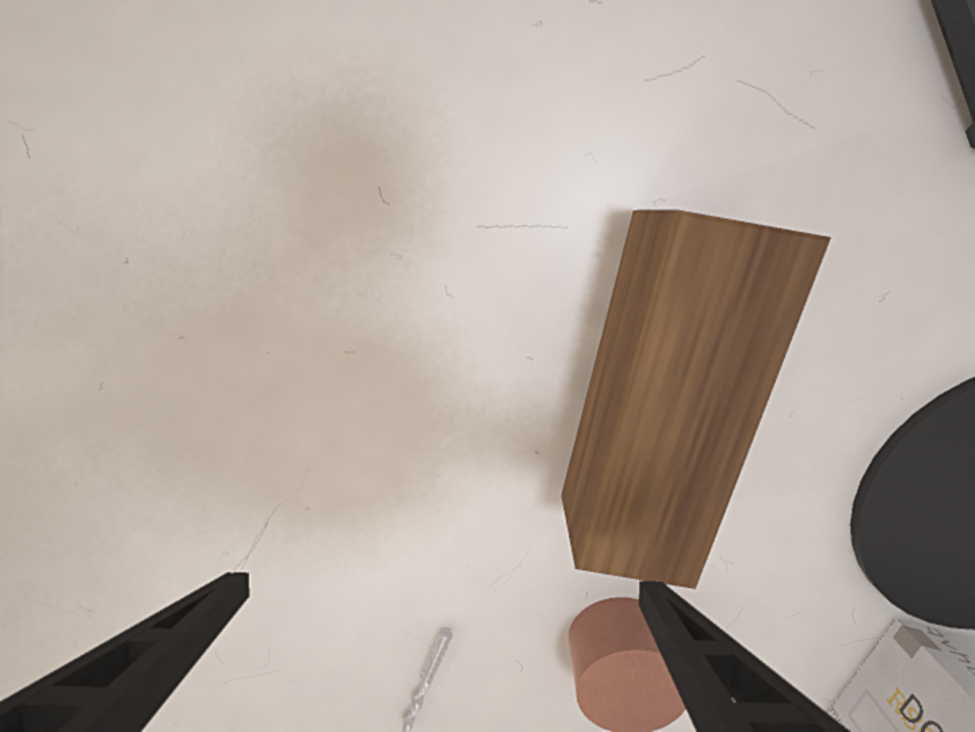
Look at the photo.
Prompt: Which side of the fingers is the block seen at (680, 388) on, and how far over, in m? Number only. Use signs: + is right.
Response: 0.054

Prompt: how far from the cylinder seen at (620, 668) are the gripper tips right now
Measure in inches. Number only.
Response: 3.8

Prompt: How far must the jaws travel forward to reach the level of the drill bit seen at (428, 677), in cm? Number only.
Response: 7.7

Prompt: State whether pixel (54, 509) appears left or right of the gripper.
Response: left

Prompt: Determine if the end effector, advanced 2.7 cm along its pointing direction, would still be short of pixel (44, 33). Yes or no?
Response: yes

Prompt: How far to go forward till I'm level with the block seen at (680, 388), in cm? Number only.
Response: 1.6

